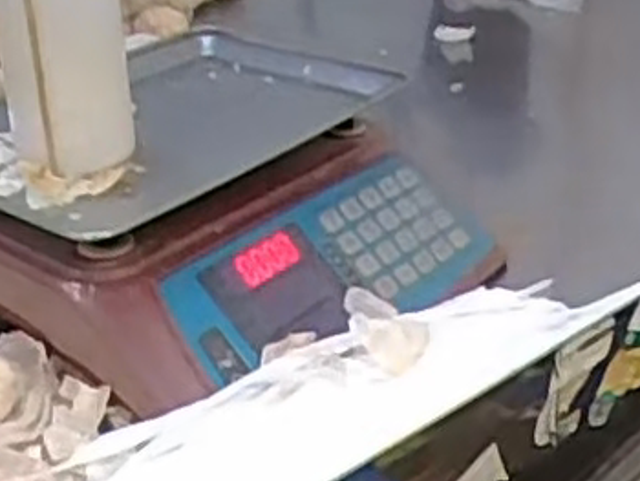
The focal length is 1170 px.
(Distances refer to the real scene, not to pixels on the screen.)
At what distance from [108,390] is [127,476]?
0.08 meters

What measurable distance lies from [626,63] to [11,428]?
905 mm

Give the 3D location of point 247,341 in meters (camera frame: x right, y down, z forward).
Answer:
(-0.044, 0.061, 0.708)

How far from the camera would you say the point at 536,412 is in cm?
73.3

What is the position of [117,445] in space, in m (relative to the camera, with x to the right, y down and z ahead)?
(-0.114, 0.116, 0.662)

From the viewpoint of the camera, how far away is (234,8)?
1428mm

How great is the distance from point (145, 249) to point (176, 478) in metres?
0.16

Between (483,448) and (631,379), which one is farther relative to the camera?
(631,379)

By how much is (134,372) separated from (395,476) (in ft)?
0.55

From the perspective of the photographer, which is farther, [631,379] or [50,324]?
[631,379]

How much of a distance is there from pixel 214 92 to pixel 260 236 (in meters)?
0.20

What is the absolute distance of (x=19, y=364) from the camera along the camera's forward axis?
726 mm

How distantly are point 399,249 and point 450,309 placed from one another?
0.05 meters

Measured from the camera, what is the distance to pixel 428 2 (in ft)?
4.69

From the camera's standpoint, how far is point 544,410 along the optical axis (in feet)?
2.42

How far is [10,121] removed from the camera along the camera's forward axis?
2.684 ft

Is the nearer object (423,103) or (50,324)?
(50,324)

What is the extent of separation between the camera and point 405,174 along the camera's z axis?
84.3 centimetres

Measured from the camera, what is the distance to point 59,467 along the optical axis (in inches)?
26.05

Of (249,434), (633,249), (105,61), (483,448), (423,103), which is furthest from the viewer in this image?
(633,249)

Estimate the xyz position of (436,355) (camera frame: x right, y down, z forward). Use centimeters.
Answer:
(7.1, 7.1, 71.7)

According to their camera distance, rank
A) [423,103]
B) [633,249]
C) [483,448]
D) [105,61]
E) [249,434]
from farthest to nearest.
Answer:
[633,249], [423,103], [105,61], [483,448], [249,434]

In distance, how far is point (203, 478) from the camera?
0.63 m
